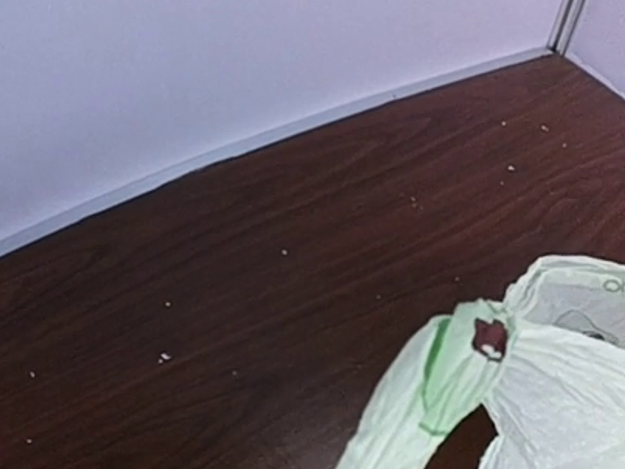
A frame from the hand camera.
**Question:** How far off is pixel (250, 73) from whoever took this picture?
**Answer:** Close to 514 millimetres.

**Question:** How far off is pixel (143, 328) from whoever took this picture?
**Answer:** Close to 396 millimetres.

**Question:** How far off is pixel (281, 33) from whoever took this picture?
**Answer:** Close to 500 millimetres.

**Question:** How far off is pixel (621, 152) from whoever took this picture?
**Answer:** Close to 598 millimetres.

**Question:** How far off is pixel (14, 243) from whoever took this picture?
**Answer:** Close to 445 millimetres.

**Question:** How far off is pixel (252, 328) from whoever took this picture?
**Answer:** Close to 403 millimetres.

